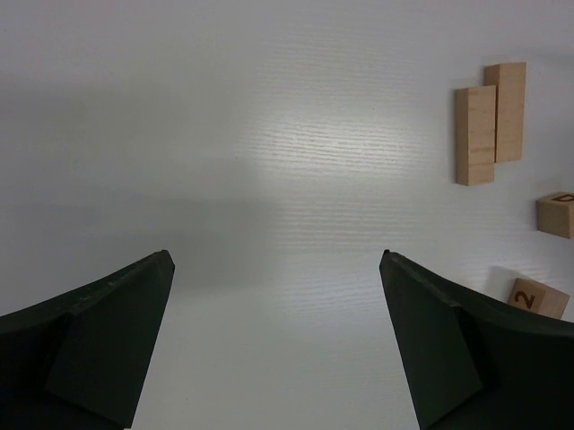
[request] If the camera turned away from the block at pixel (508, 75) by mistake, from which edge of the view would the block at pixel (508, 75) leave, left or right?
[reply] right
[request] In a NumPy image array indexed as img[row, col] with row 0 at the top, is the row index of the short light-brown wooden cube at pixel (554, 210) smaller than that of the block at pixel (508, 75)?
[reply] no
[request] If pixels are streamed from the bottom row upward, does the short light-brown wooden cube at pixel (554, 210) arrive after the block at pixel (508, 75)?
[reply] no
